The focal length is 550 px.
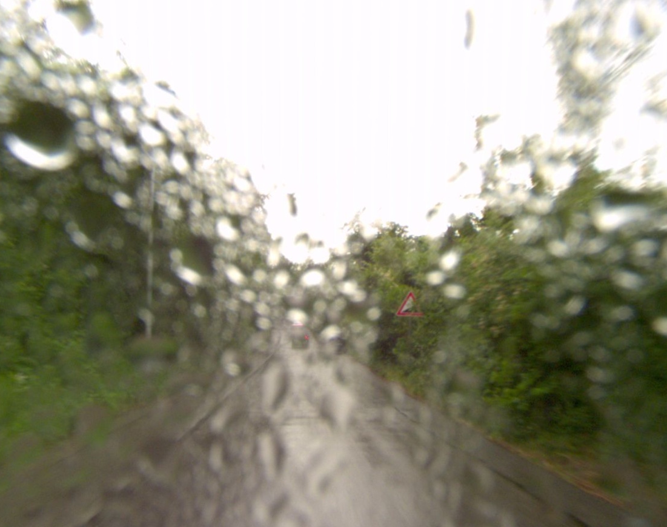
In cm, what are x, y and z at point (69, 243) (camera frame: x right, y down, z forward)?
(-597, -43, 1209)

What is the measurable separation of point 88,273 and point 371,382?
9809 millimetres

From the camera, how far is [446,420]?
1043 cm

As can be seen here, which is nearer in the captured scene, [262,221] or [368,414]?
[368,414]

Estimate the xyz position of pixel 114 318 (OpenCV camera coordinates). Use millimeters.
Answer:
(-5907, 1489, 14186)

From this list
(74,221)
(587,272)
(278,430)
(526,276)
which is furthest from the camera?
(74,221)

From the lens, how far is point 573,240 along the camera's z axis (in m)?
6.25

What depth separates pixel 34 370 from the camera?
27.6ft

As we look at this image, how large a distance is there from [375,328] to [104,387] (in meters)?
12.3

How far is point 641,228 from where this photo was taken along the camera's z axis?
18.8 ft

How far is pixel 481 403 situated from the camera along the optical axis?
9200mm

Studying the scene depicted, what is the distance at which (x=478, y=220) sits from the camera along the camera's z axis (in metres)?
14.0

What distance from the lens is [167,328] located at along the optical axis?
15573mm

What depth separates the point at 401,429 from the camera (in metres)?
9.52

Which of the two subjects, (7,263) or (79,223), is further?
(79,223)

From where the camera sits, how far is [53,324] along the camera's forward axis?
10.9 m

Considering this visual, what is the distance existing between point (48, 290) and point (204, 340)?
11818 mm

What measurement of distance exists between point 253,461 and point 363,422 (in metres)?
3.82

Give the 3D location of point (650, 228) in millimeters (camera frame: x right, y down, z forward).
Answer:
(2996, -293, 5692)

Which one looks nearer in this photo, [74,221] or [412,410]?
[412,410]

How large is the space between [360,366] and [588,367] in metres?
18.7

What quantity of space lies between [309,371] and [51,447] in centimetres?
1721

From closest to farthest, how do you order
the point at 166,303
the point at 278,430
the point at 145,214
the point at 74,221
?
1. the point at 278,430
2. the point at 74,221
3. the point at 145,214
4. the point at 166,303
